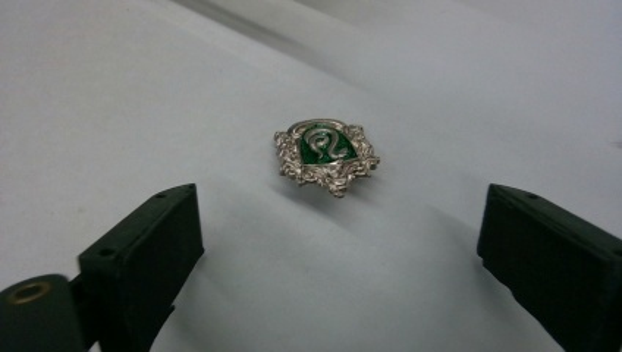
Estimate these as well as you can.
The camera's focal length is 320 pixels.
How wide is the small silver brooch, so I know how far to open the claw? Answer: About 1.4 in.
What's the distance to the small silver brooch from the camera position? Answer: Estimated at 4.2 in.
